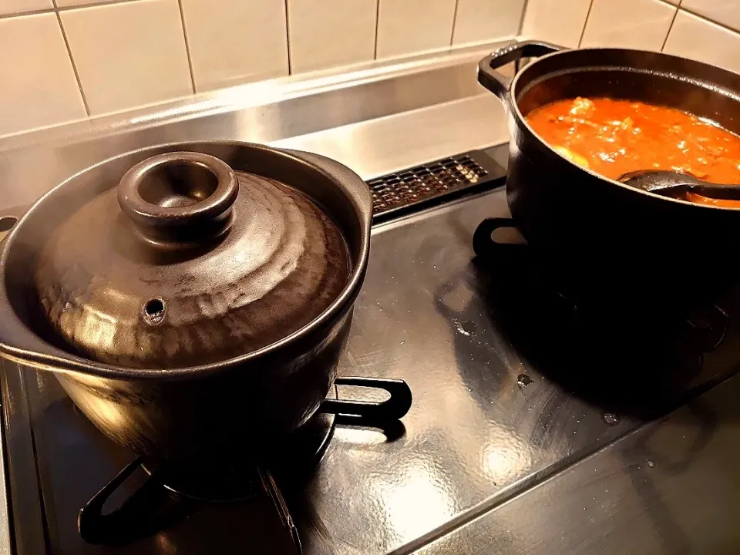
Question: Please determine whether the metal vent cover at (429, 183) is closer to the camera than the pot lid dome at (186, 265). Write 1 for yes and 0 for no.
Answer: 0

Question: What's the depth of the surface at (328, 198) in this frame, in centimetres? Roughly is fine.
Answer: 51 cm

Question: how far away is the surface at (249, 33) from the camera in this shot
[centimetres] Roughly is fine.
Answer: 73 cm

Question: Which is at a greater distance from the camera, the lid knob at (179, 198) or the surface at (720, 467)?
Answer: The surface at (720, 467)

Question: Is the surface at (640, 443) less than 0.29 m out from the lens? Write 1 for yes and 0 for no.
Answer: 0

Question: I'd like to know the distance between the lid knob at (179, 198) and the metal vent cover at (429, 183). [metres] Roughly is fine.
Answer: 0.36 m

